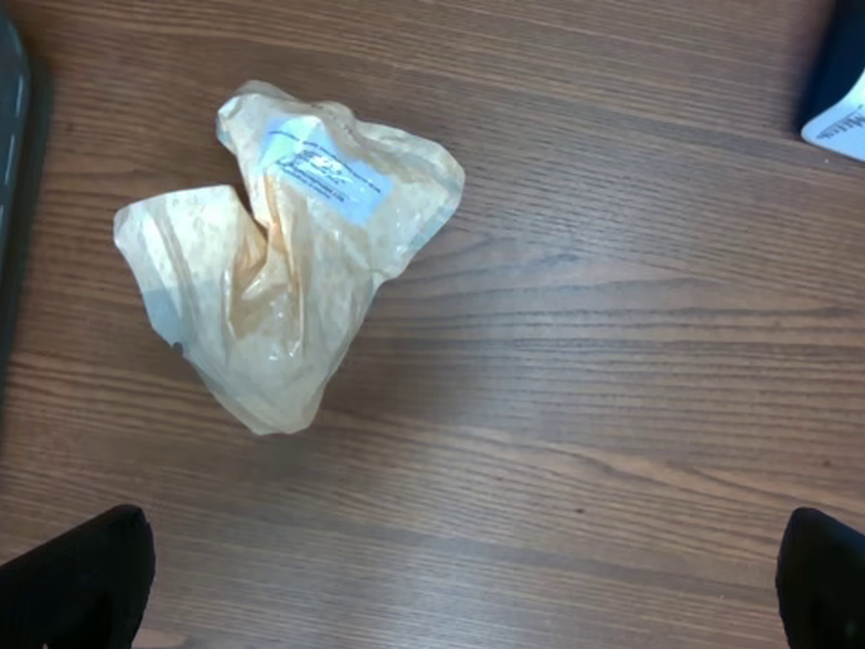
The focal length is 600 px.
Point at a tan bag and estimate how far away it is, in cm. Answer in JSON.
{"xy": [258, 284], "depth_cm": 30.2}
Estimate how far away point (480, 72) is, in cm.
36.3
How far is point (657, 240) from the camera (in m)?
0.376
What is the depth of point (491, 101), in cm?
36.4
